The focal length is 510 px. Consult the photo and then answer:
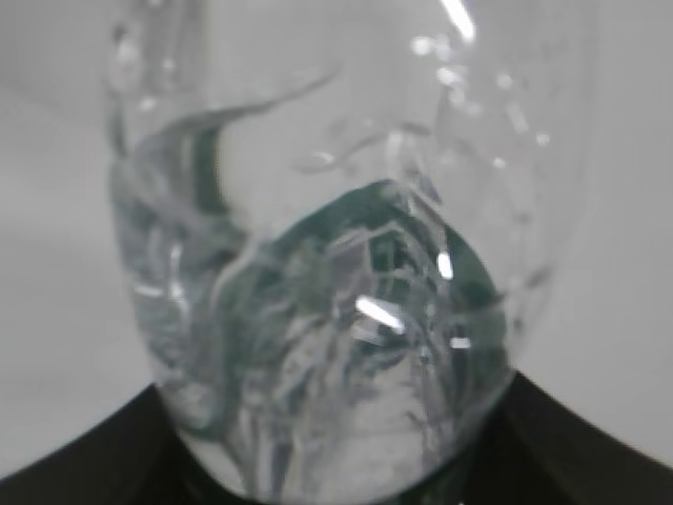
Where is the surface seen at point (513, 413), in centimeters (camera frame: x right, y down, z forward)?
(2.7, 2.8, 8.1)

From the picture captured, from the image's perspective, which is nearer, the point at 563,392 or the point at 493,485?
the point at 493,485

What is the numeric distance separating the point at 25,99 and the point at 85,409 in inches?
6.38

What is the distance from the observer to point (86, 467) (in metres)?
0.07

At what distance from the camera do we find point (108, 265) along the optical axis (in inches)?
11.30

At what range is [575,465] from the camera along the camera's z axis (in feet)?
0.22

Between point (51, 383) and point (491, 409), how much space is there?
0.25 meters

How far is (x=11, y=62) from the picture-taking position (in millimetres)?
233

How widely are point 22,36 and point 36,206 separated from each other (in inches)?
3.06

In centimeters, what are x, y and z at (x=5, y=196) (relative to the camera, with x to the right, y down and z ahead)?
(-15.1, -1.7, 23.6)

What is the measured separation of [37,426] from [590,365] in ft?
1.19

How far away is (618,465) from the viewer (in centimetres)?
6.7

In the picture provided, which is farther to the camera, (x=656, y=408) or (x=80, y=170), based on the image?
(x=656, y=408)

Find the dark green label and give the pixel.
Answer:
(400, 243)

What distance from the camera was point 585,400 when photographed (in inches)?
15.42

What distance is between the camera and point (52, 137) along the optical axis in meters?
0.25

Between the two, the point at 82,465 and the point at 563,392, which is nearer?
the point at 82,465

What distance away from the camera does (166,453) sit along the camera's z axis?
70mm
